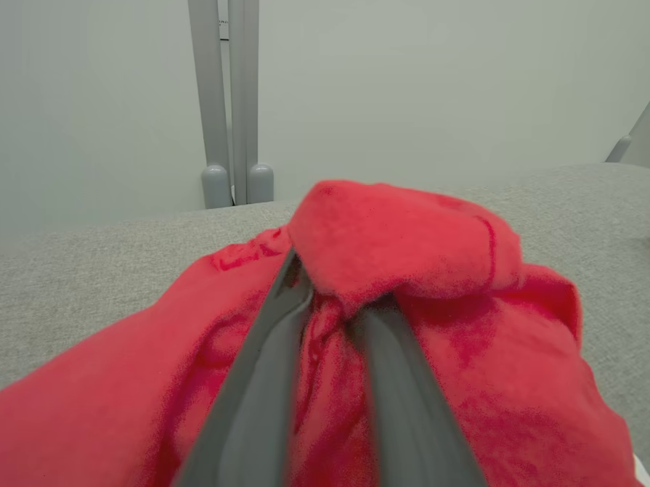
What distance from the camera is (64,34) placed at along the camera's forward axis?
1.228 feet

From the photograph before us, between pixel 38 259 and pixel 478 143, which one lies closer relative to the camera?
pixel 38 259

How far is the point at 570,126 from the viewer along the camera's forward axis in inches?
30.71

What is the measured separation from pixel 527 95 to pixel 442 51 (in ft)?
0.798

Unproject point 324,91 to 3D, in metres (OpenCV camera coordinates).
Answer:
(-0.001, -0.231, 0.523)

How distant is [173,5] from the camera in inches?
15.50

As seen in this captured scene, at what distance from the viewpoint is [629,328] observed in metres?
0.214

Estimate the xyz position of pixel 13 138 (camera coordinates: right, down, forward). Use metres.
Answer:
(-0.397, -0.134, 0.424)

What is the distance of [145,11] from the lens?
388mm

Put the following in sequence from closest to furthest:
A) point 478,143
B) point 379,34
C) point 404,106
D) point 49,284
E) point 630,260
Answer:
point 49,284
point 630,260
point 379,34
point 404,106
point 478,143

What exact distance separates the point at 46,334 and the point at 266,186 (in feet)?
1.496

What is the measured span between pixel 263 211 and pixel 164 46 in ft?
0.994

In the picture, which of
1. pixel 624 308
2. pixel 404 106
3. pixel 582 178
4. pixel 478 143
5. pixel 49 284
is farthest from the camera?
pixel 478 143

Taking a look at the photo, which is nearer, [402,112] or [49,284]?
[49,284]

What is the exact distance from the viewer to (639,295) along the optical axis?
239 mm

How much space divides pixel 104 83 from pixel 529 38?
66.6 centimetres

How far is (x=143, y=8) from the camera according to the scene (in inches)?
15.15

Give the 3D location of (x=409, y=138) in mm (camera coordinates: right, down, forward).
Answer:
(156, -194, 643)

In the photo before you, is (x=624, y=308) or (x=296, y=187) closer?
(x=624, y=308)

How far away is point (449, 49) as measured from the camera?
0.549 meters

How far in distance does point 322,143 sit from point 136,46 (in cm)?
29.5

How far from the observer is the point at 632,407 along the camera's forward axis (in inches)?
6.85

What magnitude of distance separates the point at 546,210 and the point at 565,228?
2.8 centimetres
